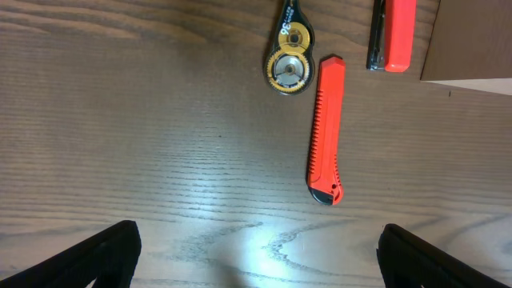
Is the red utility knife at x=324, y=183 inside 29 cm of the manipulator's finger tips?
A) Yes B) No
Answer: A)
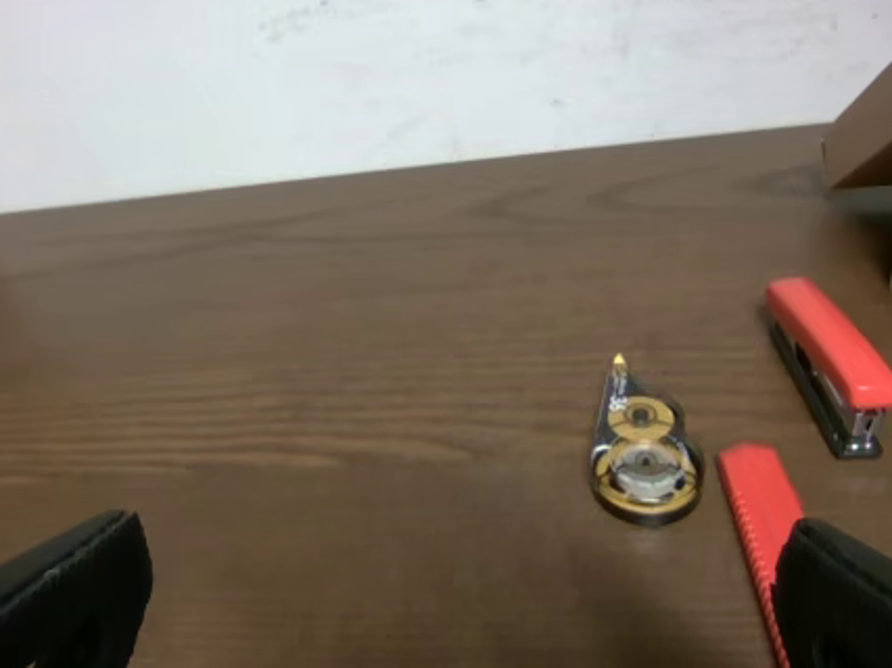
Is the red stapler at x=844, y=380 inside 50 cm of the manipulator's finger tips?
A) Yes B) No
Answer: A)
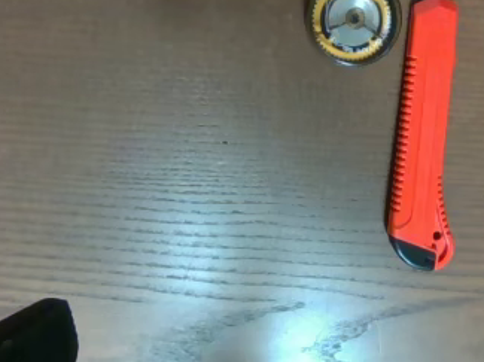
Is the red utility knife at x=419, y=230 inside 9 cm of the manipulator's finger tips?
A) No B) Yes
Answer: A)
